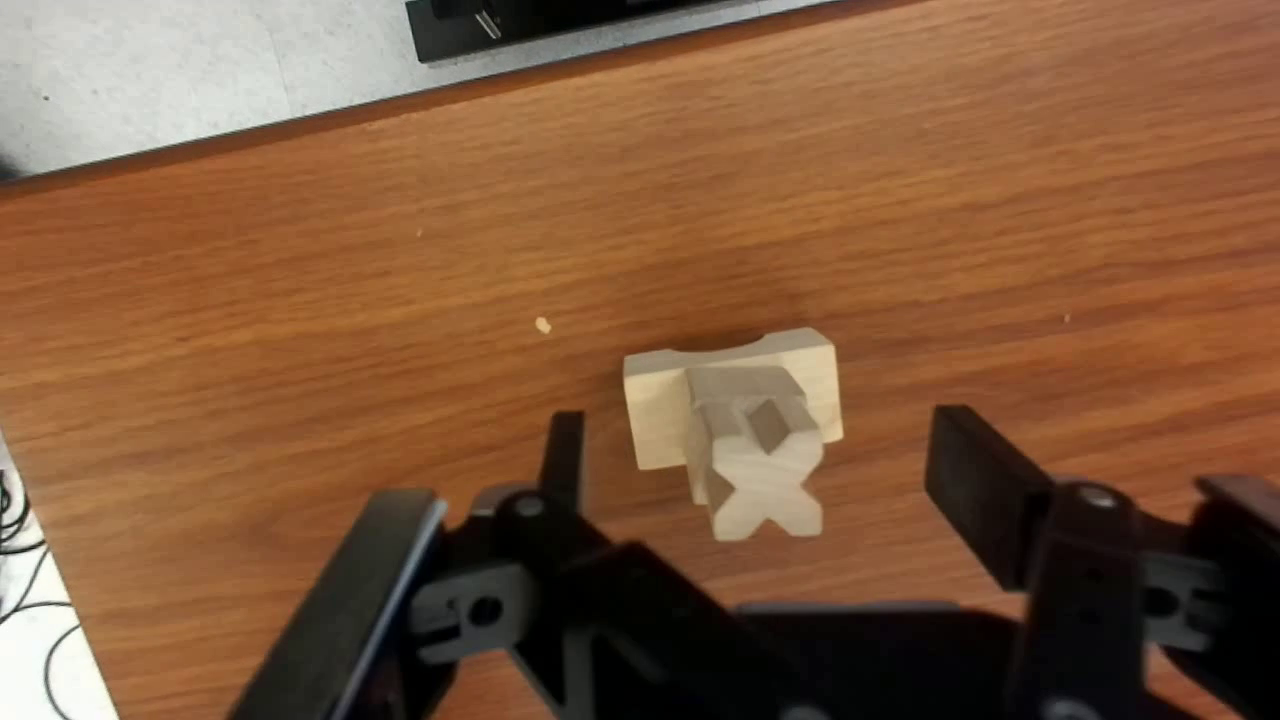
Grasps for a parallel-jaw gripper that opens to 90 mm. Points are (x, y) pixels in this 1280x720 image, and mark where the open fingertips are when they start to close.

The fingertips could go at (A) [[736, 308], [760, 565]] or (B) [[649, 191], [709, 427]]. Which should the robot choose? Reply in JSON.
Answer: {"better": "A", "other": "finger_hits_object"}

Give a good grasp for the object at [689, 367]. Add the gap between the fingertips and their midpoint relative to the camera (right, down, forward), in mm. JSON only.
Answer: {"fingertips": [[628, 454], [853, 393]], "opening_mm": 64, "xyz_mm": [27, 17, 202]}

